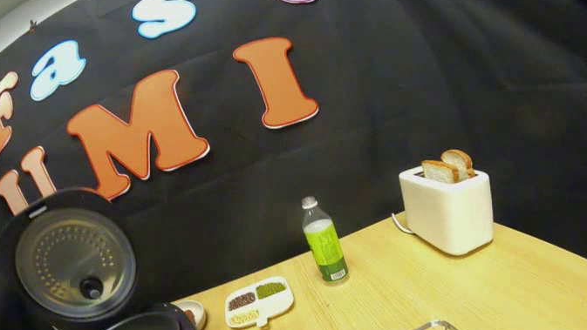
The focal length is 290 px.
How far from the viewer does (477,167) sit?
2.701 feet

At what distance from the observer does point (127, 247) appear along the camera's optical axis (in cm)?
36.8

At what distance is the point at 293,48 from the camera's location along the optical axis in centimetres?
75.0

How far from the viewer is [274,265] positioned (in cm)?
72.4

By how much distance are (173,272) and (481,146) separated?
3.572ft

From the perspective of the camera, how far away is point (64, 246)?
1.004 ft

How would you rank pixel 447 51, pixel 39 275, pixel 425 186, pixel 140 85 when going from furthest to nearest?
pixel 447 51 → pixel 140 85 → pixel 425 186 → pixel 39 275

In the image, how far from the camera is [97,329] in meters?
0.316

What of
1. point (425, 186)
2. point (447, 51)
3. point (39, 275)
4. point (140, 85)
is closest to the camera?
point (39, 275)

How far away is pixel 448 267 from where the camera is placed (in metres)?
0.434

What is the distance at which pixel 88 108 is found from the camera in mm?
650

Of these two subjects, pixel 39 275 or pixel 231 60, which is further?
pixel 231 60

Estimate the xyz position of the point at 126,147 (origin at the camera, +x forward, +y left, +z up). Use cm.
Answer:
(67.8, 45.5, 8.1)

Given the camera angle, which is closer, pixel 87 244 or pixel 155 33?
pixel 87 244

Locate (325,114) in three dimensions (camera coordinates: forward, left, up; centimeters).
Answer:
(77.3, -9.0, 16.4)

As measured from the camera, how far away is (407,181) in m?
0.596

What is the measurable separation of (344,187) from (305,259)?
0.848 feet

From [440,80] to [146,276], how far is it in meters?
1.193

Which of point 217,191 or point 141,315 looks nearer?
point 141,315

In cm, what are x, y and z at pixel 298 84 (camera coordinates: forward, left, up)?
(75.7, -1.7, 26.1)

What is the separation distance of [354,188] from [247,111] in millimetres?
386

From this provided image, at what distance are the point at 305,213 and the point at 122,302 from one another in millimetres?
394

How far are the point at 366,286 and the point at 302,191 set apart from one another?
0.365 meters
